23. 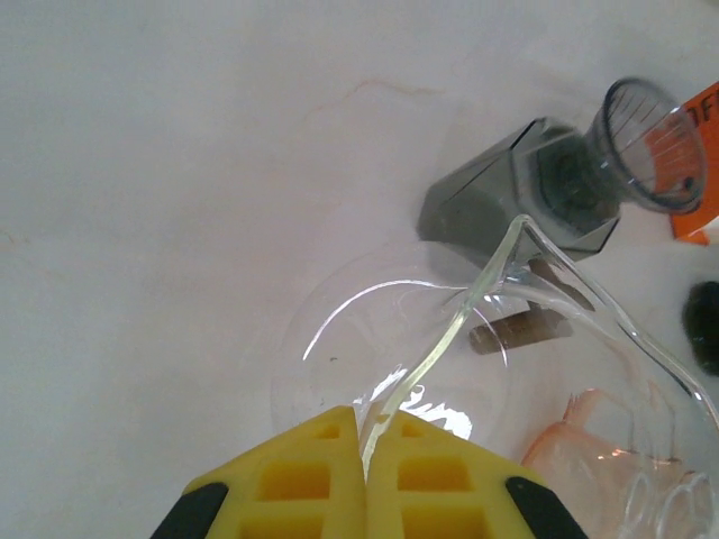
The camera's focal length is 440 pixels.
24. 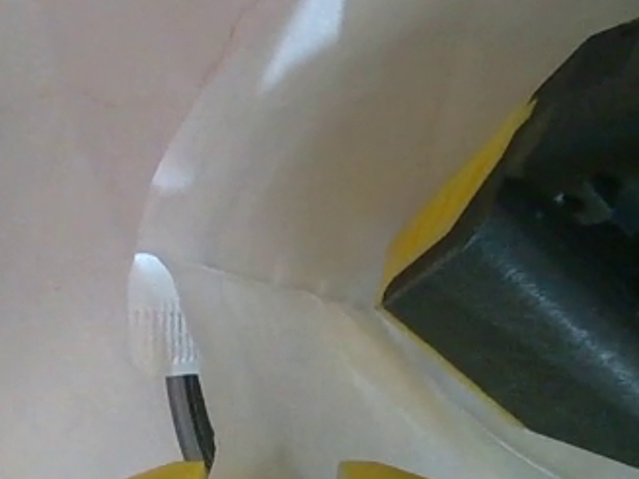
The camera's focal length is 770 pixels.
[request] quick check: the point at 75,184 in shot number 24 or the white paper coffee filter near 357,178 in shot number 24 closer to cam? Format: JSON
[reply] {"value": "white paper coffee filter near 357,178 in shot number 24"}
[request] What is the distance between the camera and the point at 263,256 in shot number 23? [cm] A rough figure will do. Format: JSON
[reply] {"value_cm": 27}
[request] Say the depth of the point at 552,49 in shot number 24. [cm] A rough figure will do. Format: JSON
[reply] {"value_cm": 12}
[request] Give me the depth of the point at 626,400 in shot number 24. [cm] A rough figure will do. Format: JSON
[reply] {"value_cm": 10}
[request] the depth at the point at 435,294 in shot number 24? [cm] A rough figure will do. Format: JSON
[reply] {"value_cm": 10}
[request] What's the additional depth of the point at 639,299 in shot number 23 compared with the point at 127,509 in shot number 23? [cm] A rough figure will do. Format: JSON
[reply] {"value_cm": 18}
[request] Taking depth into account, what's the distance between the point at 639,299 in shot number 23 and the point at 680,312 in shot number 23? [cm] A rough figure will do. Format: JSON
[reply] {"value_cm": 5}
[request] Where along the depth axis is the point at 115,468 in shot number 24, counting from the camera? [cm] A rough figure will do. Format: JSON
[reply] {"value_cm": 27}
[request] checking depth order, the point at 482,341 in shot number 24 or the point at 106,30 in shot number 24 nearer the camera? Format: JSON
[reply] {"value": "point at 482,341 in shot number 24"}
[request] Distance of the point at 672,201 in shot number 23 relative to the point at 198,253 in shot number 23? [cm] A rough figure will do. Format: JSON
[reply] {"value_cm": 33}
